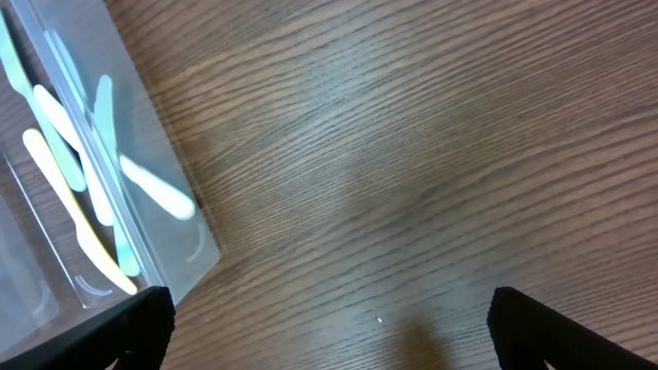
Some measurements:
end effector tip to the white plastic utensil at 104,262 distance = 12 in
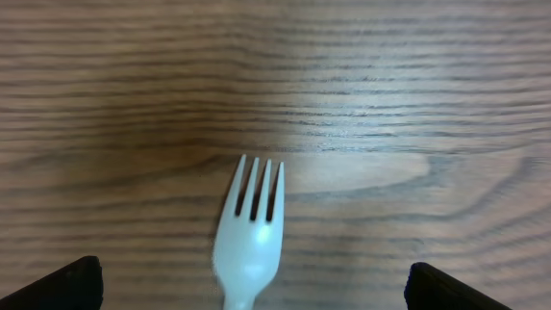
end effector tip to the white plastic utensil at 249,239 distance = 1 in
